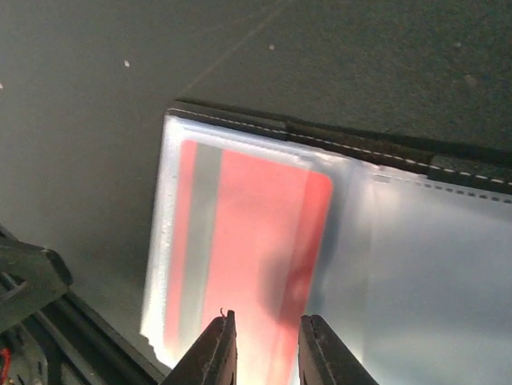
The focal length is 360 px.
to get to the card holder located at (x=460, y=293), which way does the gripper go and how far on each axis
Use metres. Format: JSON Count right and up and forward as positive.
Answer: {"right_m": 0.041, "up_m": 0.022, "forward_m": -0.010}
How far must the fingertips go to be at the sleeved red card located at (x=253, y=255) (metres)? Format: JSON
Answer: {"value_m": 0.024}
